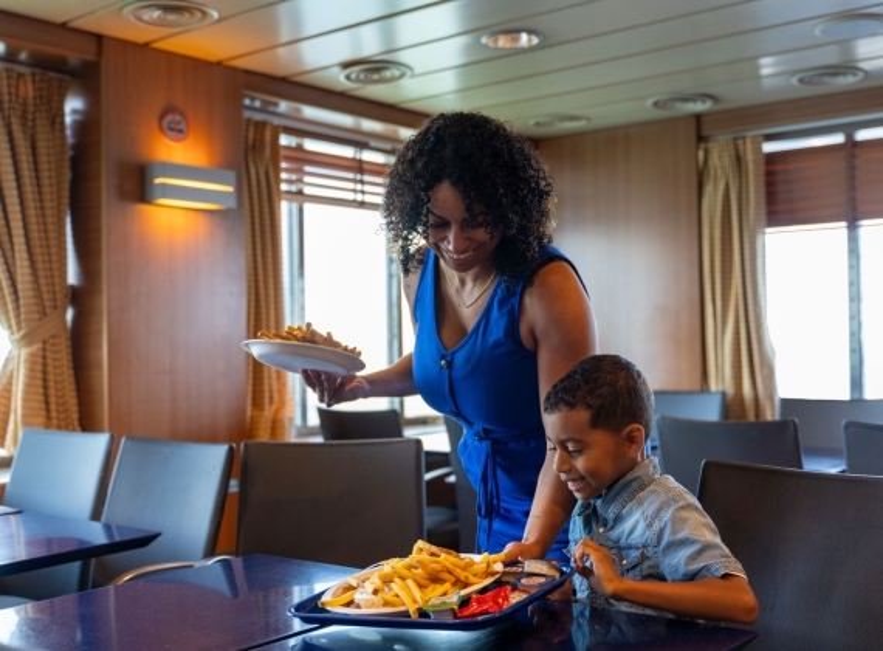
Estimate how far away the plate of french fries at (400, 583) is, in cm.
125.9
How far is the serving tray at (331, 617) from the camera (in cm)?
115.2
